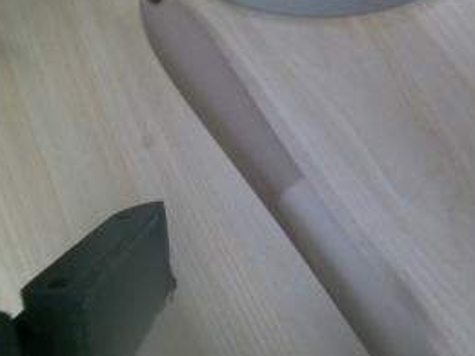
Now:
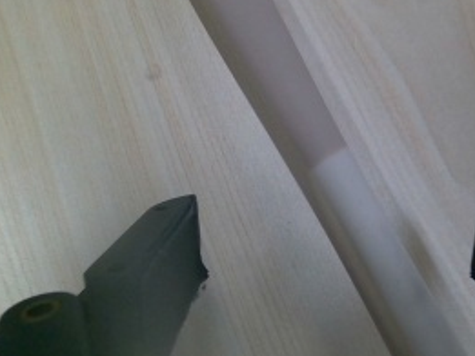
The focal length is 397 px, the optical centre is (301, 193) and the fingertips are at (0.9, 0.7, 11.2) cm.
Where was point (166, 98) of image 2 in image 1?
[159, 161]
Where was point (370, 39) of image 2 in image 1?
[319, 95]
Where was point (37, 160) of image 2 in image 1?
[56, 221]
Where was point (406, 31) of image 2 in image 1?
[348, 86]
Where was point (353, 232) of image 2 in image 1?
[321, 248]
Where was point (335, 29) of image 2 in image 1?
[290, 91]
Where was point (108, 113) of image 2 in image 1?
[113, 177]
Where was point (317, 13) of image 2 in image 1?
[275, 81]
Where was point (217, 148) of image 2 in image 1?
[203, 194]
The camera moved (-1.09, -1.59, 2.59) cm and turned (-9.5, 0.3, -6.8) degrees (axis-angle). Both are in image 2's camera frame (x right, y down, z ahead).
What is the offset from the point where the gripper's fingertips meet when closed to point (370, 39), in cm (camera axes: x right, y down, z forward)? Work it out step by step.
Match in image 1: (319, 95)
Lens distortion: small
Corrected for the turn = (319, 95) rotated by (9.5, -0.3, 6.8) degrees = (334, 25)
Parallax in x = 334 - 370 = -36 px
Pixels from centre = 334 - 301 = 33 px
Depth = (focal length * move right - pixels from centre * move ahead) / parallax = (397 * (-1.09) - 33 * 2.59) / (-36) = (-432.73 - 85.47) / (-36) = -518.2 / (-36) = 14.4 cm
Right of the camera = (x - centre x) * depth / focal length = (370 - 301) * 14.4 / 397 = 2.5 cm
Down from the camera = (y - centre y) * depth / focal length = (39 - 193) * 14.4 / 397 = -5.6 cm
Offset = (right, down, depth) - fingertips = (2.5, -5.6, 14.4) - (0.9, 0.7, 11.2) = (1.6, -6.3, 3.2) cm
If I closed now, would that point be between the fingertips? no
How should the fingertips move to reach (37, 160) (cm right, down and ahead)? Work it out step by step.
Match in image 1: (56, 221)
Lens distortion: small
Corrected for the turn = (56, 221) rotated by (9.5, -0.3, 6.8) degrees = (53, 125)
Parallax in y = 125 - 160 = -35 px
Pixels from centre = 125 - 193 = -68 px
Depth = (focal length * move down - pixels from centre * move ahead) / parallax = (397 * (-1.59) - (-68) * 2.59) / (-35) = (-631.23 - (-176.12)) / (-35) = -455.11 / (-35) = 13.0 cm
Right of the camera = (x - centre x) * depth / focal length = (37 - 301) * 13.0 / 397 = -8.6 cm
Down from the camera = (y - centre y) * depth / focal length = (160 - 193) * 13.0 / 397 = -1.1 cm
Offset = (right, down, depth) - fingertips = (-8.6, -1.1, 13.0) - (0.9, 0.7, 11.2) = (-9.5, -1.8, 1.8) cm
If I closed now, would that point be between the fingertips? no
